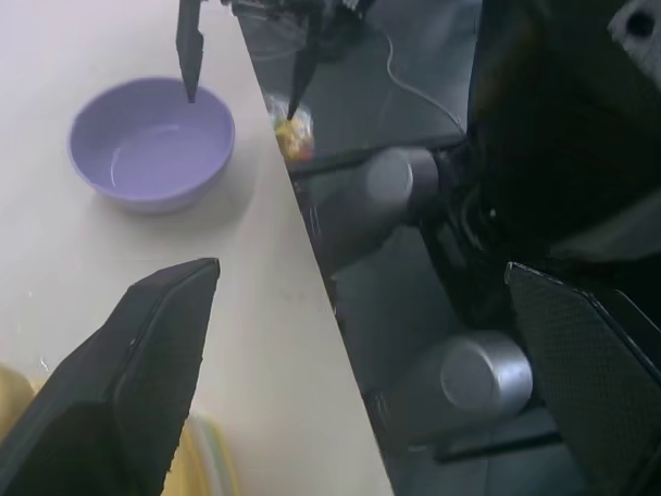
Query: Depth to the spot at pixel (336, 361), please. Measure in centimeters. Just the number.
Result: 35.6
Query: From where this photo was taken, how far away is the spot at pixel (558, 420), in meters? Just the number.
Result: 0.080
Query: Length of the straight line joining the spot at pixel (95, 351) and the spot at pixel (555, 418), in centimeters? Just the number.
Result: 8.2
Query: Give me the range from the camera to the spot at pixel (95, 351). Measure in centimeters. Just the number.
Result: 6.3
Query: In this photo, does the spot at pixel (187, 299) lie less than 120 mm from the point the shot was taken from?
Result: yes
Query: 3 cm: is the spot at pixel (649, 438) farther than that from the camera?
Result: yes
